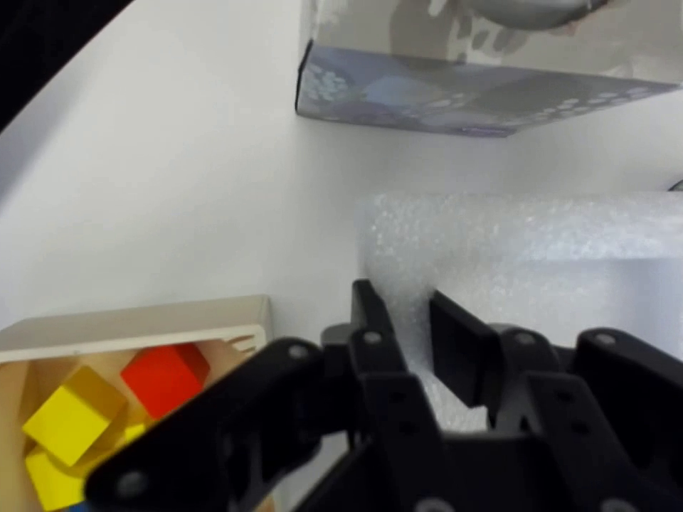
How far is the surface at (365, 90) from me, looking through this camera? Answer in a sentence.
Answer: The surface at (365, 90) appears at a camera distance of 0.182 m.
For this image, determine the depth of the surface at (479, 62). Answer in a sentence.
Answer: From the viewpoint of this photo, the surface at (479, 62) is 0.143 m away.
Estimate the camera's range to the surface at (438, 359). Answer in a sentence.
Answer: The camera is separated from the surface at (438, 359) by 0.148 m.
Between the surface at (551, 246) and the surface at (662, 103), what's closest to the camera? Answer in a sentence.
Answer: Of the surface at (551, 246) and the surface at (662, 103), the camera is closer to the surface at (551, 246).
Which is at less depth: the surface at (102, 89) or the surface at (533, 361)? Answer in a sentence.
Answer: Comparing the surface at (102, 89) and the surface at (533, 361), the smaller distance from the camera belongs to the surface at (533, 361).
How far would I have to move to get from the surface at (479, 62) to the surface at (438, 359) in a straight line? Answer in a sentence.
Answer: The surface at (479, 62) and the surface at (438, 359) sit about 0.081 m from each other.
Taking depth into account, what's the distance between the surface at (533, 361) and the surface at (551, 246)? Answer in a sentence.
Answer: The distance of the surface at (533, 361) from the surface at (551, 246) is about 0.062 m.
